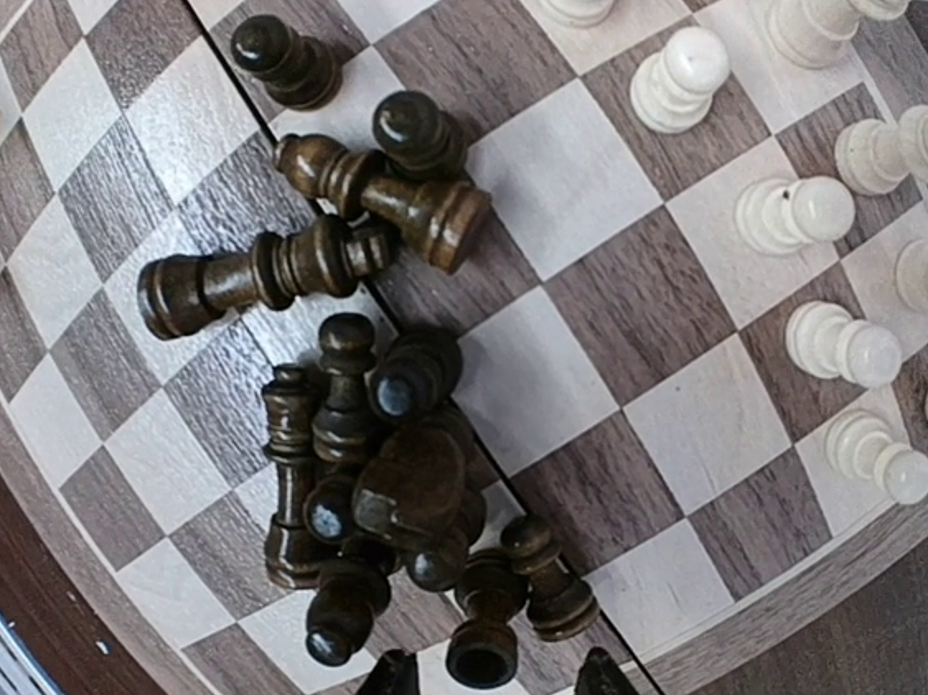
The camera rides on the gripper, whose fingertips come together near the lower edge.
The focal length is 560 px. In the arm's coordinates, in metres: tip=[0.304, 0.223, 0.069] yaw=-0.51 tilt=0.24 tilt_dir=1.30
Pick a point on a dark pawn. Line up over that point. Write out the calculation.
Dark pawn: pixel (564, 608)
Going straight down, the gripper lands at: (496, 663)
Offset right in the picture ≈ 0.014 m
Offset up in the picture ≈ 0.002 m
Picture right, in the arm's axes = (cos(yaw), sin(yaw)) = (cos(-0.51), sin(-0.51)) = (0.873, -0.488)
Picture up, in the arm's axes = (-sin(yaw), cos(yaw)) = (0.488, 0.873)
Move = offset right × picture right + offset up × picture up = 0.014 × (0.873, -0.488) + 0.002 × (0.488, 0.873) = (0.013, -0.005) m
Target = tip + move = (0.304, 0.223) + (0.013, -0.005) = (0.317, 0.218) m
Distance to move = √(0.013² + (-0.005)²) = 0.014 m
Lined up to begin with (within 0.02 m)? 0.014 < 0.02, so yes
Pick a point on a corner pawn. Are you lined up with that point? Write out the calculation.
Corner pawn: pixel (864, 452)
Going straight down, the gripper lands at: (496, 663)
Offset right in the picture ≈ 0.080 m
Offset up in the picture ≈ 0.033 m
Picture right, in the arm's axes = (cos(yaw), sin(yaw)) = (cos(-0.51), sin(-0.51)) = (0.873, -0.488)
Picture up, in the arm's axes = (-sin(yaw), cos(yaw)) = (0.488, 0.873)
Move = offset right × picture right + offset up × picture up = 0.080 × (0.873, -0.488) + 0.033 × (0.488, 0.873) = (0.086, -0.010) m
Target = tip + move = (0.304, 0.223) + (0.086, -0.010) = (0.390, 0.213) m
Distance to move = √(0.086² + (-0.010)²) = 0.087 m
Lined up (within 0.02 m)? 0.087 ≥ 0.02, so no
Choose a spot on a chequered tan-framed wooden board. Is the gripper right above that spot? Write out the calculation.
Chequered tan-framed wooden board: pixel (637, 402)
Going straight down, the gripper lands at: (496, 663)
Offset right in the picture ≈ 0.028 m
Offset up in the picture ≈ 0.043 m
Picture right, in the arm's axes = (cos(yaw), sin(yaw)) = (cos(-0.51), sin(-0.51)) = (0.873, -0.488)
Picture up, in the arm's axes = (-sin(yaw), cos(yaw)) = (0.488, 0.873)
Move = offset right × picture right + offset up × picture up = 0.028 × (0.873, -0.488) + 0.043 × (0.488, 0.873) = (0.045, 0.024) m
Target = tip + move = (0.304, 0.223) + (0.045, 0.024) = (0.349, 0.247) m
Distance to move = √(0.045² + 0.024²) = 0.051 m
Lined up (within 0.02 m)? 0.051 ≥ 0.02, so no
